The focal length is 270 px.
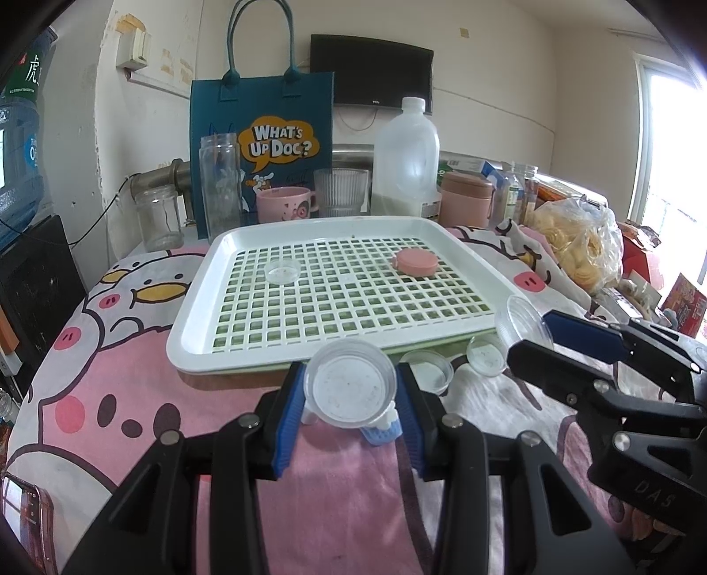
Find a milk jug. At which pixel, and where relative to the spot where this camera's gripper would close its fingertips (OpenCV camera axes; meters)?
[408, 162], offset (0.094, -0.255, 0.265)

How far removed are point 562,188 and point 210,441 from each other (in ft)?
2.90

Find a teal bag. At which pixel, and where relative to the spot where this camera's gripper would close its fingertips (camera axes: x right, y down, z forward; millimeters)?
(264, 146), offset (-151, -302, 275)

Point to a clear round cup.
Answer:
(351, 388)

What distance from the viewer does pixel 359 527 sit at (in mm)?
103

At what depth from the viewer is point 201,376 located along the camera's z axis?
18.1cm

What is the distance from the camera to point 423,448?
2.77 inches

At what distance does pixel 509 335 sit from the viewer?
0.375 feet

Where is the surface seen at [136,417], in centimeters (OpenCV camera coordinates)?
(-15.9, 8.8, 14.0)

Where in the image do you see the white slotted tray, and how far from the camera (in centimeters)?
(229, 358), 15.9 centimeters

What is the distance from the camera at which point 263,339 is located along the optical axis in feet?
0.69

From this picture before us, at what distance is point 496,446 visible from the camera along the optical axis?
68 millimetres

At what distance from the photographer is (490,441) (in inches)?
2.77

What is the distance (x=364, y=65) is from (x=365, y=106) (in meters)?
0.27

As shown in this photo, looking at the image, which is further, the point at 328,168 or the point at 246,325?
the point at 328,168

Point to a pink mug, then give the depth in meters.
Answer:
(284, 204), 0.373 meters

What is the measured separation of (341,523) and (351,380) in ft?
0.27

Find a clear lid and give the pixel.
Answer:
(281, 271)

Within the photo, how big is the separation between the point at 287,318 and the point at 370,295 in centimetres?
8.4

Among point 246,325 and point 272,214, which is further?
point 272,214

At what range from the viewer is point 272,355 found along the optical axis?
16.3cm

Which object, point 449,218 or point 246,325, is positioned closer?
point 246,325

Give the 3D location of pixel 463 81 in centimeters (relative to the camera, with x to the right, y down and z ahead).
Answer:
(76.4, -146.8, 127.9)
